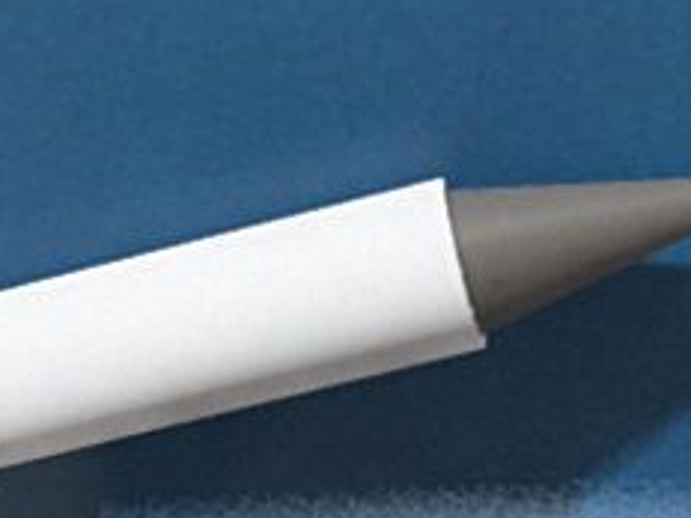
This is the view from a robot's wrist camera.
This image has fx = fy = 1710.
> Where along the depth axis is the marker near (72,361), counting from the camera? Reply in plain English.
Roughly 12.1 cm from the viewpoint.
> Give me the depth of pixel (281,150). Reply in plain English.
About 12.8 cm from the camera.
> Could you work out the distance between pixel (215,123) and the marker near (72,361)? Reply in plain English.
Looks like 2.1 cm.
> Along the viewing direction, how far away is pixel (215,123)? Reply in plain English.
12.7 cm, roughly.
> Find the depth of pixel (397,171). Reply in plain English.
It's 12.8 cm away.
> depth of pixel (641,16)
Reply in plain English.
Its depth is about 12.3 cm.
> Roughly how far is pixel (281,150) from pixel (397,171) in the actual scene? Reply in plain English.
My estimate is 0.9 cm.
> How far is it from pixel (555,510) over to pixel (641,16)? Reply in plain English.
About 4.1 cm apart.
